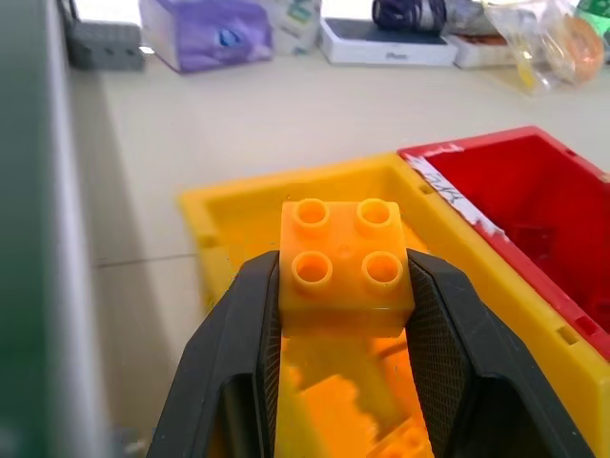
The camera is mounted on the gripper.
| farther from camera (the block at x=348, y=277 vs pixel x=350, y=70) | pixel x=350, y=70 |
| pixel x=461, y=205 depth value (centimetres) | 18.0 |
